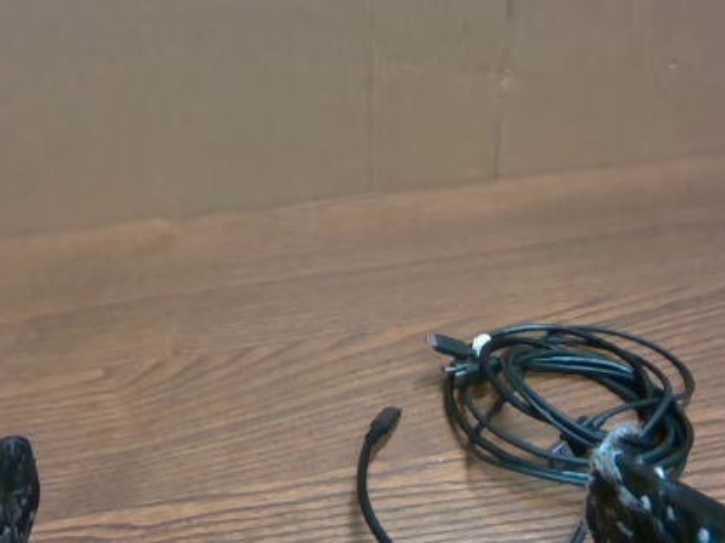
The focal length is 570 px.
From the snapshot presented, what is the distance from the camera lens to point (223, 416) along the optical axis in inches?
13.31

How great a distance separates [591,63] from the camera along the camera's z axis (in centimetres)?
63.2

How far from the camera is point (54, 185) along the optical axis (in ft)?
1.83

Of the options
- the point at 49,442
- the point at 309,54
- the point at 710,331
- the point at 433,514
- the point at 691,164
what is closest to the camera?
the point at 433,514

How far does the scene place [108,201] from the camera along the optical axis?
578 millimetres

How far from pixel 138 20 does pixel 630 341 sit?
1.613 feet

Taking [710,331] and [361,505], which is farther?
[710,331]

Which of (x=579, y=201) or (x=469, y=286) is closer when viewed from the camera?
(x=469, y=286)

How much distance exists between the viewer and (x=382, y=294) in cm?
45.4

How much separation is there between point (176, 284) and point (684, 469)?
380 millimetres

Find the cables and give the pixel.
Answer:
[555,399]

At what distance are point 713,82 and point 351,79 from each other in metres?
0.43

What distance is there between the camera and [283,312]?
0.43 meters

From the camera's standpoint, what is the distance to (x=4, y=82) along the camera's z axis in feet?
1.65

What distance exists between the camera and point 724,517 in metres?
0.07

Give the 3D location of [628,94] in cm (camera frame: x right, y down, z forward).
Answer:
(29.8, -19.9, 65.9)

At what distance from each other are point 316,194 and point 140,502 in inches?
15.93

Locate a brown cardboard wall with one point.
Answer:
(286,80)

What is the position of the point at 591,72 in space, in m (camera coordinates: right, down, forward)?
(0.249, -0.218, 0.636)
